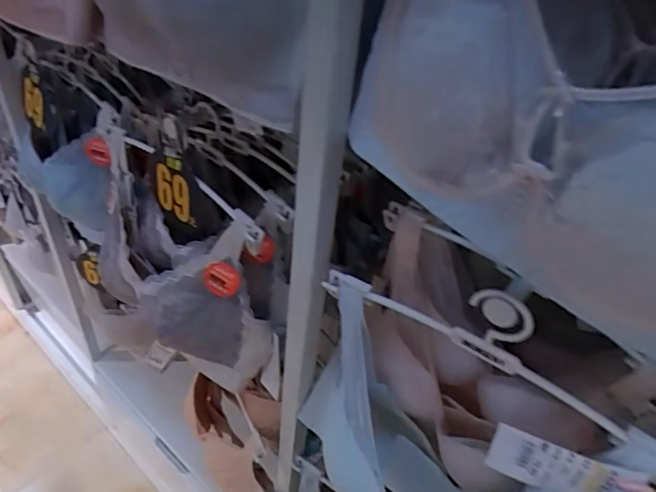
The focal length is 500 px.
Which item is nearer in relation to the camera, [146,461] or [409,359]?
[409,359]

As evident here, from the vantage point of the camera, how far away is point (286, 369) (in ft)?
1.898

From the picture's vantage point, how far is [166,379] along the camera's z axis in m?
1.145

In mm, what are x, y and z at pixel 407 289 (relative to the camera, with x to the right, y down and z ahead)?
(77, 43, 505)

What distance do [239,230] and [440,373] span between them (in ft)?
0.856

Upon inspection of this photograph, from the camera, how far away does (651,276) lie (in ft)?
0.773

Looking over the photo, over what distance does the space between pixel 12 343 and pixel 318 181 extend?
169.5 cm

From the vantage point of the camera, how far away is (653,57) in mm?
298

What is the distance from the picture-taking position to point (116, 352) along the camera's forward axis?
117.7 cm

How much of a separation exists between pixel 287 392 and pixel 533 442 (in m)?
0.316

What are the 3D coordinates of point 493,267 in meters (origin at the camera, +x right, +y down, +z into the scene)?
(0.146, 0.019, 0.459)

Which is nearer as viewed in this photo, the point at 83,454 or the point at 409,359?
the point at 409,359

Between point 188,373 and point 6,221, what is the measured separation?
61.3 centimetres

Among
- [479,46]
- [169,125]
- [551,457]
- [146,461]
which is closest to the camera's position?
[479,46]

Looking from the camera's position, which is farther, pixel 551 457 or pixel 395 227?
pixel 395 227

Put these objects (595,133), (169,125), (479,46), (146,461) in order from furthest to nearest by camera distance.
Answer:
(146,461)
(169,125)
(479,46)
(595,133)

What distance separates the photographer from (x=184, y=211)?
0.546 meters

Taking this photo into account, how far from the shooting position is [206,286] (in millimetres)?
528

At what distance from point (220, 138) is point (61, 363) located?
1.307 metres

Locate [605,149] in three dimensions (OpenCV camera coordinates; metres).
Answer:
(0.118, -0.041, 0.225)

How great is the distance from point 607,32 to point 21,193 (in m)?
1.187

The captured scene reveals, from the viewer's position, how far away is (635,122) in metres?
0.215

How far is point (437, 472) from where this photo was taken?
0.523 m
